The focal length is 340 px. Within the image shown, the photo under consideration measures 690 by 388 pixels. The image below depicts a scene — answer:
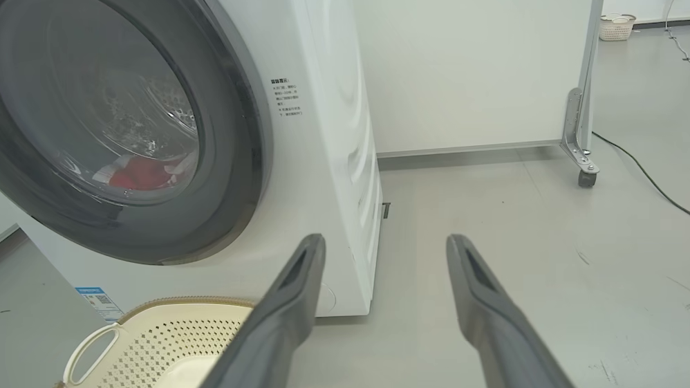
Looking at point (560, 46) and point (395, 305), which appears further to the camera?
point (560, 46)

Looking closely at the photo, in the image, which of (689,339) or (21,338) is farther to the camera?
(21,338)

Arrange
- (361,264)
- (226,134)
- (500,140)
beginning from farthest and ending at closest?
(500,140) → (361,264) → (226,134)

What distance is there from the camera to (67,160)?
55.0 cm

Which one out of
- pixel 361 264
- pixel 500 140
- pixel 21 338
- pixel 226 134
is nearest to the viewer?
pixel 226 134

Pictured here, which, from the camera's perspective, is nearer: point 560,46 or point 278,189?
point 278,189

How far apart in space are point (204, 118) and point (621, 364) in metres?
0.71

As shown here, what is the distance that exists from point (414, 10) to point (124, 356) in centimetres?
94.5

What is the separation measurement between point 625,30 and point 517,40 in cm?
204.5

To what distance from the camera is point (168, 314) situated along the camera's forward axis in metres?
0.60

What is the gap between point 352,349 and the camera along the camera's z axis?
0.60m

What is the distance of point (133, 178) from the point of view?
56.7 centimetres

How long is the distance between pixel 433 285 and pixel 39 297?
3.346 ft

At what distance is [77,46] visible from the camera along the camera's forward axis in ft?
1.61

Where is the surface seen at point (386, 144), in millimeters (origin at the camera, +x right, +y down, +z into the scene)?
(129, -153, 1077)

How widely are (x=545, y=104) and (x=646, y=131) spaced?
503mm

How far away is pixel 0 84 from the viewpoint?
0.49m

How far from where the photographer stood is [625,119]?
1217 mm

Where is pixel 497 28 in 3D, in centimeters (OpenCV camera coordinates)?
(37.8, -40.9, 87.3)

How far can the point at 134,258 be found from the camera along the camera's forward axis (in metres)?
0.56

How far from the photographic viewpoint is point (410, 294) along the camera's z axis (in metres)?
0.69

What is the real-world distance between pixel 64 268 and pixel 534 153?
4.184 feet

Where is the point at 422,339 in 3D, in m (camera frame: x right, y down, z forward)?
(0.142, 0.266, 0.593)
